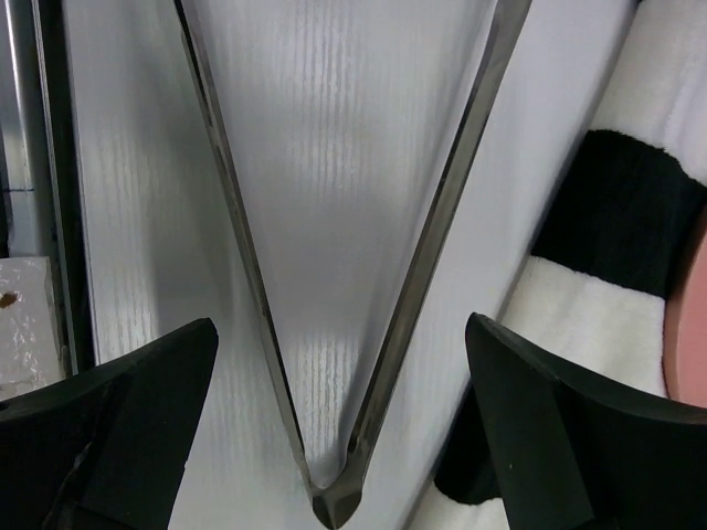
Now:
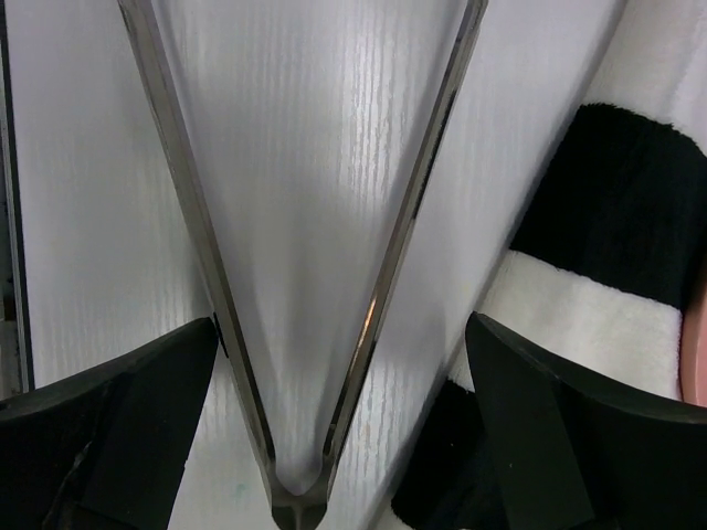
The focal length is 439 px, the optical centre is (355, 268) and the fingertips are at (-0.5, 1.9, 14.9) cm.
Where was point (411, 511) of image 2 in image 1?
[453, 486]
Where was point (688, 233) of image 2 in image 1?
[672, 236]
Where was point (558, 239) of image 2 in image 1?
[574, 245]
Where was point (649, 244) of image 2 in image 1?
[644, 247]
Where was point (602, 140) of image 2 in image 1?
[609, 162]
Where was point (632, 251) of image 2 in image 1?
[631, 253]
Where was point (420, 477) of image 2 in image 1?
[459, 455]
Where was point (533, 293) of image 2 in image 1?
[553, 292]
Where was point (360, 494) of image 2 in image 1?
[407, 473]
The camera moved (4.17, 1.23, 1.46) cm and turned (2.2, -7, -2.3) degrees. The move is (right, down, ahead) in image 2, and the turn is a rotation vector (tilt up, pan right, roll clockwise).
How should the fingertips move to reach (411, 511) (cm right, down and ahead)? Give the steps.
Match in image 1: (453, 486)
Lens distortion: small
With the camera's turn undone = (453, 486) rotated by (-2.2, 7, 2.3) degrees = (504, 521)
Parallax in x = 504 - 411 = 93 px
Pixels from centre = 504 - 355 = 149 px
Depth = (focal length × move right - pixels from centre × move ahead) / parallax = (439 × 4.17 - 149 × 1.46) / 93 = (1830.63 - 217.54) / 93 = 1613.09 / 93 = 17.3 cm
Right of the camera = (x - centre x) × depth / focal length = (411 - 355) × 17.3 / 439 = 2.2 cm
Down from the camera = (y - centre y) × depth / focal length = (511 - 268) × 17.3 / 439 = 9.6 cm
Offset = (right, down, depth) - fingertips = (2.2, 9.6, 17.3) - (-0.5, 1.9, 14.9) = (2.7, 7.7, 2.4) cm
Would the fingertips close on that exact spot? no
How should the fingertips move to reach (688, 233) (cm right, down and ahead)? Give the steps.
Match in image 1: (672, 236)
Lens distortion: small
With the camera's turn undone = (672, 236) rotated by (-2.2, 7, 2.3) degrees = (762, 266)
Parallax in x = 762 - 688 = 74 px
Pixels from centre = 762 - 355 = 407 px
Depth = (focal length × move right - pixels from centre × move ahead) / parallax = (439 × 4.17 - 407 × 1.46) / 74 = (1830.63 - 594.22) / 74 = 1236.41 / 74 = 16.7 cm
Right of the camera ≈ 12.9 cm
Down from the camera ≈ -1.3 cm
Offset = (right, down, depth) - fingertips = (12.9, -1.3, 16.7) - (-0.5, 1.9, 14.9) = (13.4, -3.2, 1.8) cm
Would the fingertips close on that exact spot? no
